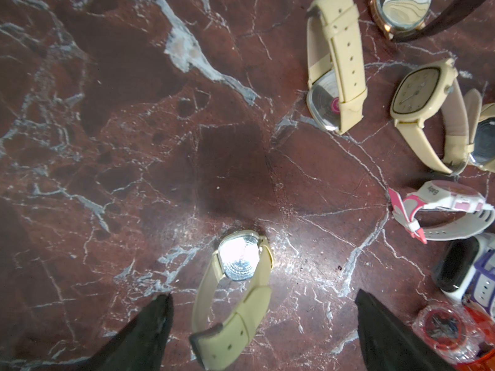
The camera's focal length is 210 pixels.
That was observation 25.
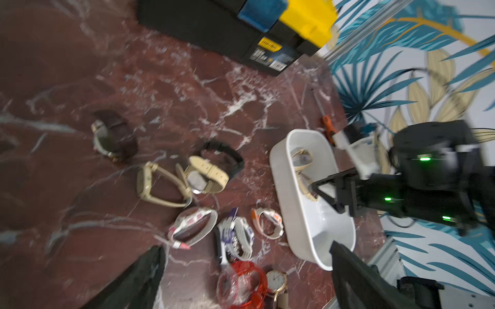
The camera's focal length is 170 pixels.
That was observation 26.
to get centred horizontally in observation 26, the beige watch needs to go right.
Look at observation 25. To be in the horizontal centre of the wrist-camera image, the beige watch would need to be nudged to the left.
